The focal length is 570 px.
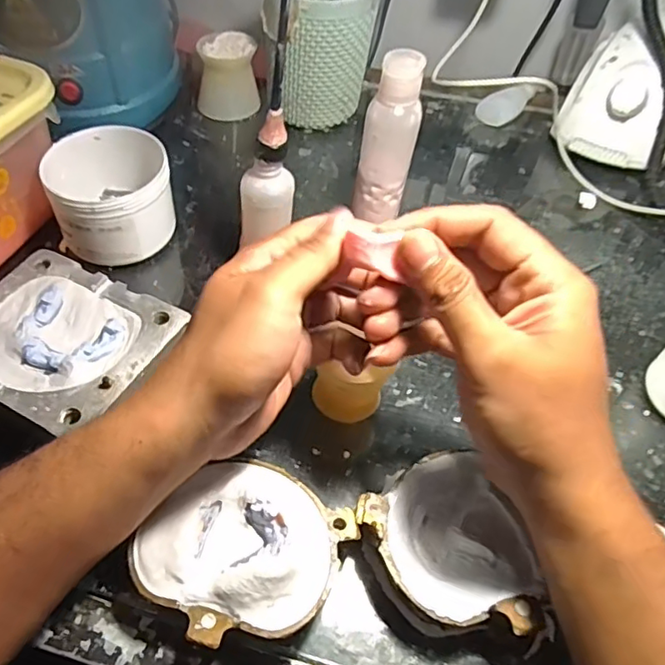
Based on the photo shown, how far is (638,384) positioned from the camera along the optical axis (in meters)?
0.419

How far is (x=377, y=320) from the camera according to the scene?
0.275m

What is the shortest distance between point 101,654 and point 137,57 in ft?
1.572

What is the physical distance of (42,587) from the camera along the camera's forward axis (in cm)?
22.5

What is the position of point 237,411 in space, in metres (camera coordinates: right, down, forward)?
(-0.044, 0.036, 0.248)

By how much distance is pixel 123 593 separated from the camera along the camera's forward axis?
0.277 metres

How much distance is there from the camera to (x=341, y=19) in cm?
51.8

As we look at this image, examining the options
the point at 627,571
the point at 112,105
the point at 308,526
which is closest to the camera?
the point at 627,571

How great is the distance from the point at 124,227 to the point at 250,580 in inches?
10.77

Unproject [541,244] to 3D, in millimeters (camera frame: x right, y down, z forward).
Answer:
(83, -33, 261)

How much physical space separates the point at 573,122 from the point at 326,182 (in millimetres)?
228

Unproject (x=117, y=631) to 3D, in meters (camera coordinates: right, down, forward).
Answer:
(-0.114, 0.157, 0.264)

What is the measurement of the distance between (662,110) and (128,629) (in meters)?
0.567

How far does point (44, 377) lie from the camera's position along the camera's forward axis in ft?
1.045

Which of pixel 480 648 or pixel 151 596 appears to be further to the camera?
pixel 480 648

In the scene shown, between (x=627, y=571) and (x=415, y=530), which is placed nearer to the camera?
(x=627, y=571)

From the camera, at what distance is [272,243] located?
0.904 feet

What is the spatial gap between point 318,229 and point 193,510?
15.5 cm

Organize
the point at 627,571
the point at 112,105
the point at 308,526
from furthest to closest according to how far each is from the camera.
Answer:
1. the point at 112,105
2. the point at 308,526
3. the point at 627,571

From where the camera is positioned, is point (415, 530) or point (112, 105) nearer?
point (415, 530)

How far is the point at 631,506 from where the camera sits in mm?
238

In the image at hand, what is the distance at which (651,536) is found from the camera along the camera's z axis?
0.233 metres

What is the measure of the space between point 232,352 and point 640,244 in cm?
40.7
